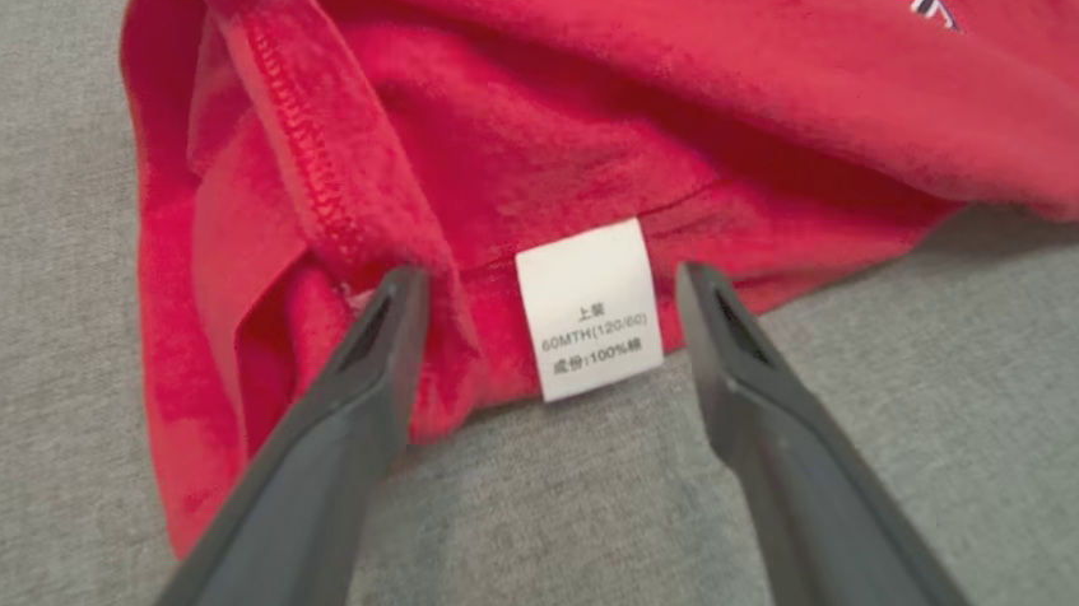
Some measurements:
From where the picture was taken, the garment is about 0.11 m away.
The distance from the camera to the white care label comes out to 0.12 m.
